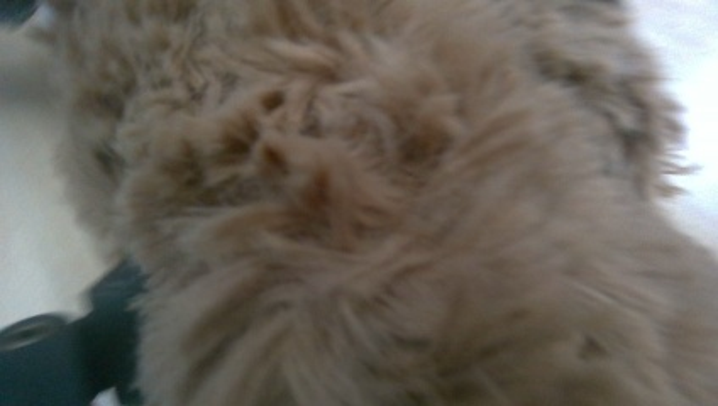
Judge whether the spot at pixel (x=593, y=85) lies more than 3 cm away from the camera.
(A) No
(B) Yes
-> (B)
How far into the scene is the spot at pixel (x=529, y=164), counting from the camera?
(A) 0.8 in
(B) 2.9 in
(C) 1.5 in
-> (B)
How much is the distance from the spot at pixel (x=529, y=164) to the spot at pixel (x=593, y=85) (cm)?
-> 2.6 cm
